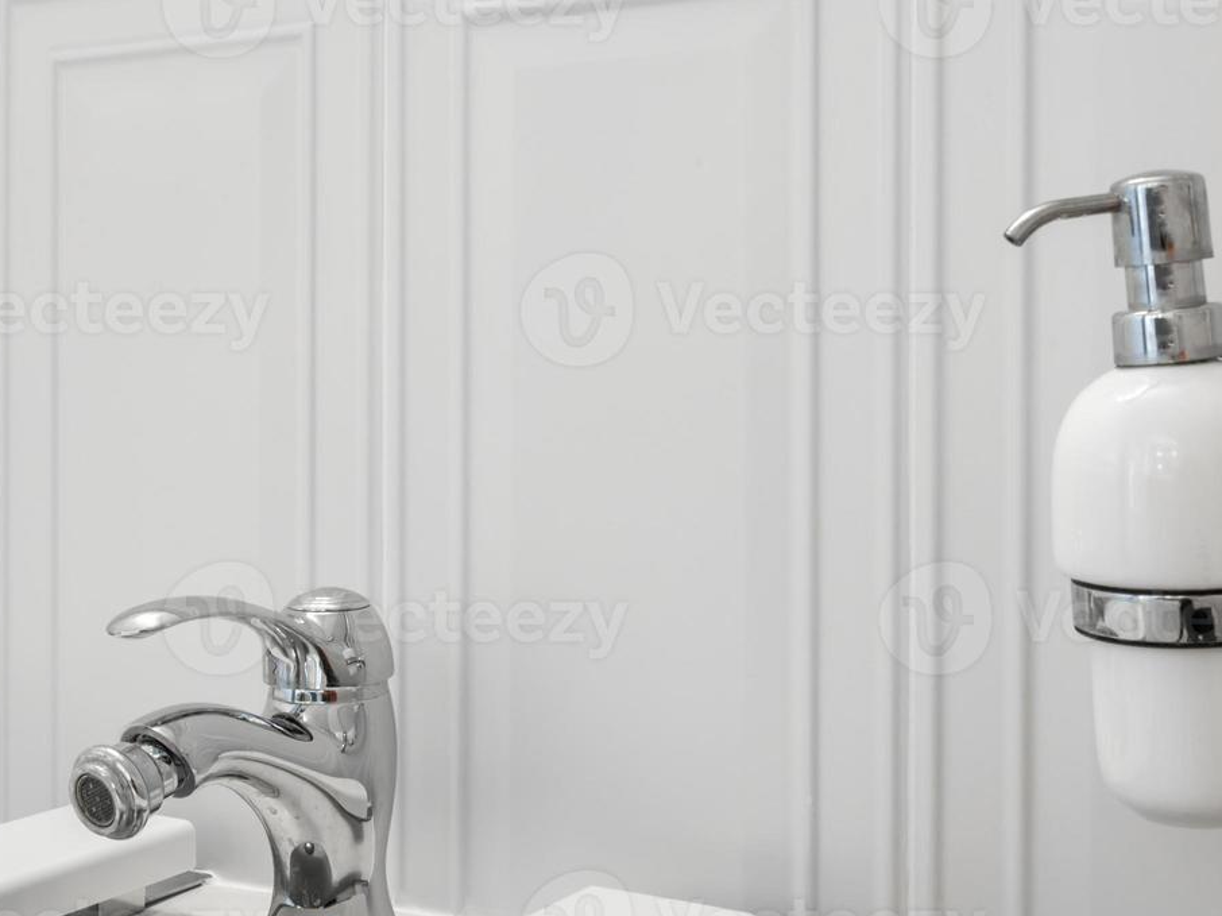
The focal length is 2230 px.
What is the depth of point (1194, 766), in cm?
61.1
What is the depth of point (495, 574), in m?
0.767
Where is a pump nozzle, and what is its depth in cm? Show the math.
Pixel: (1152, 265)
Opposite edges: (1113, 185), (1201, 362)
Span in pixels = √((1201 − 1113)² + (362 − 185)²) = 198 px
True span ≈ 5.4 cm
Distance = focal length × true span / span in pixels = 2230 × 5.4 / 198 = 60.8 cm
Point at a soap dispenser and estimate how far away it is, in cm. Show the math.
Pixel: (1180, 528)
Opposite edges: (1151, 177), (1210, 824)
Span in pixels = √((1210 − 1151)² + (824 − 177)²) = 650 px
True span ≈ 17.7 cm
Distance = focal length × true span / span in pixels = 2230 × 17.7 / 650 = 60.7 cm
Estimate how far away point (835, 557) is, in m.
0.715
